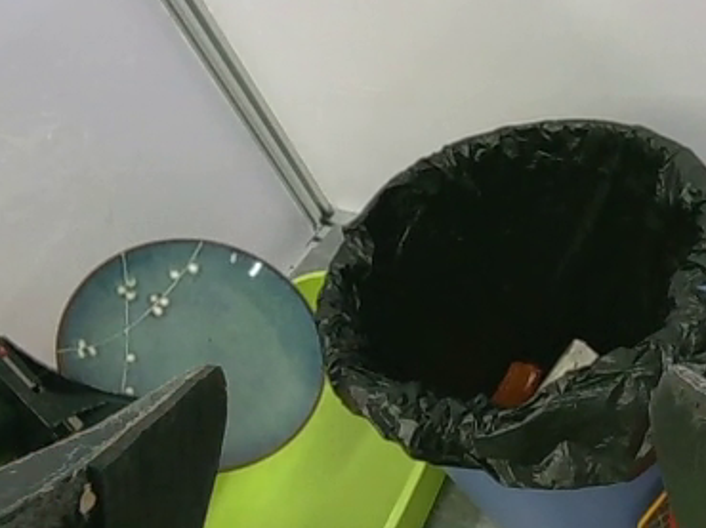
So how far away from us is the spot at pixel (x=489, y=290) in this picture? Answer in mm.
596 millimetres
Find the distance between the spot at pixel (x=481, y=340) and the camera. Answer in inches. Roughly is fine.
24 inches
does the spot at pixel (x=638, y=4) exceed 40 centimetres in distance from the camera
yep
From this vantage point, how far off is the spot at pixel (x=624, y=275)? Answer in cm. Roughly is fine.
53 centimetres
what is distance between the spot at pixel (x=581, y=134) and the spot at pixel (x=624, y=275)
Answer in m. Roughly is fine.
0.11 metres
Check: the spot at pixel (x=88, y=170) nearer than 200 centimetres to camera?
yep
